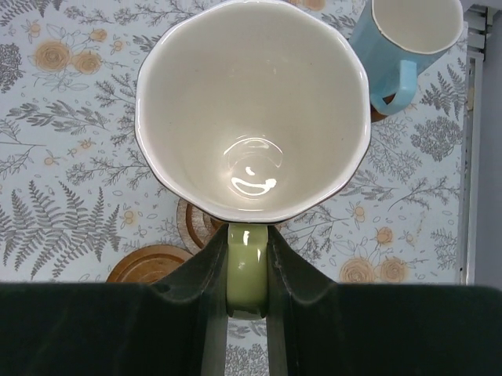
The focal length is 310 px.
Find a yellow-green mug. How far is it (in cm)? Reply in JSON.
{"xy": [253, 121], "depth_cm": 15.3}
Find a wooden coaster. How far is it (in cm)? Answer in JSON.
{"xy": [149, 264], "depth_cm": 30.8}
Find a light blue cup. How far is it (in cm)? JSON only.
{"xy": [400, 37], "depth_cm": 28.1}
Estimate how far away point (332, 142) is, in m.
0.124
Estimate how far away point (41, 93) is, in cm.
34.4
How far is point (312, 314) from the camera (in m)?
0.042
